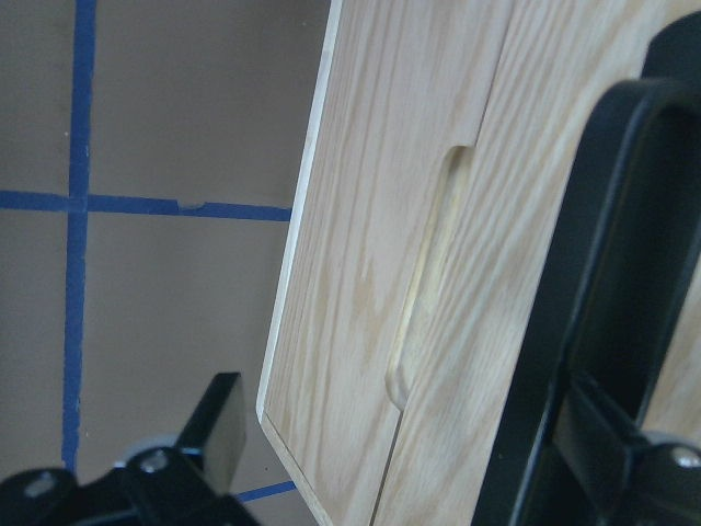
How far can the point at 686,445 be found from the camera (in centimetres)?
10.8

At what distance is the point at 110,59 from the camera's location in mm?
267

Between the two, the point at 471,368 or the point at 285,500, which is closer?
the point at 471,368

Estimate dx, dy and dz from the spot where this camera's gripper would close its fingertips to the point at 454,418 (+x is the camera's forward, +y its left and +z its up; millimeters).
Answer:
(48, -27, -25)

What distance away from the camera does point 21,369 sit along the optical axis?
0.968 feet

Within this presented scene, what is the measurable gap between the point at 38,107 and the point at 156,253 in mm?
98

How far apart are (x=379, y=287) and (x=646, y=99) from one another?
159 mm

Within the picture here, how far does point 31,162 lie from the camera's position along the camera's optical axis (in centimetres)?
26.5

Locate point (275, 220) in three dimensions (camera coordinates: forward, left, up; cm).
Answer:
(34.1, 5.6, 2.7)

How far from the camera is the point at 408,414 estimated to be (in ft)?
0.750

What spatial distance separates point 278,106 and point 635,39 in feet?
0.699

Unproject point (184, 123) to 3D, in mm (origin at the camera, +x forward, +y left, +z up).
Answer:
(295, 101, 79)

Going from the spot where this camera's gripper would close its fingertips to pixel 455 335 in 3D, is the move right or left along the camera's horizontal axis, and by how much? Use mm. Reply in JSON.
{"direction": "right", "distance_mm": 27}

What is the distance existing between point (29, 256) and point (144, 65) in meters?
0.122

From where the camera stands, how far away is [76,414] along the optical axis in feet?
1.048

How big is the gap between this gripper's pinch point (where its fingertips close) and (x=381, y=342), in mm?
92

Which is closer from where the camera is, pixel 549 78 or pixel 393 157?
pixel 549 78

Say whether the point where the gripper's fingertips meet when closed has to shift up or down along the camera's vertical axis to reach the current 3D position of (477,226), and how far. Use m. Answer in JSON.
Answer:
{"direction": "up", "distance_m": 0.052}

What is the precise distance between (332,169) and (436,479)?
0.177 meters

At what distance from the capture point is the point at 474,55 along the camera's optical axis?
8.14 inches

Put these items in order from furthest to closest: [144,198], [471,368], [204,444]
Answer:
[144,198], [471,368], [204,444]

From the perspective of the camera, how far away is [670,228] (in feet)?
0.419

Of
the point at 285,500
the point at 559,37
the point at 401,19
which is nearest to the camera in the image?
the point at 559,37

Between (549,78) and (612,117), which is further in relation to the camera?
(549,78)

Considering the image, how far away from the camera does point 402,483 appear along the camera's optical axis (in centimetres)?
22.9

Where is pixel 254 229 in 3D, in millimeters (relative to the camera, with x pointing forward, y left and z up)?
(336, 69, 21)
